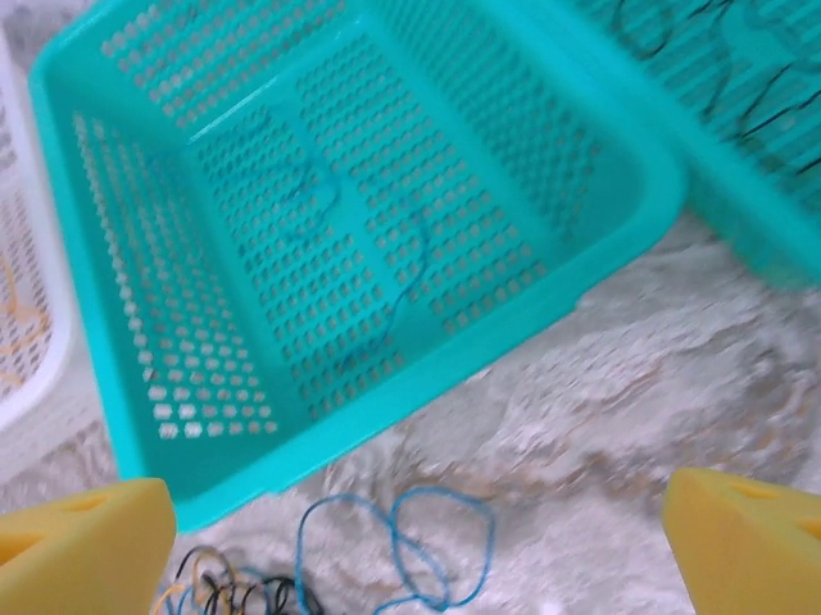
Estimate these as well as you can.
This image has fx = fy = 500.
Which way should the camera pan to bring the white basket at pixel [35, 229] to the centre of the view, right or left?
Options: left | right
left
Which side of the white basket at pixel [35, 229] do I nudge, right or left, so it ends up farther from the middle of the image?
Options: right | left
right
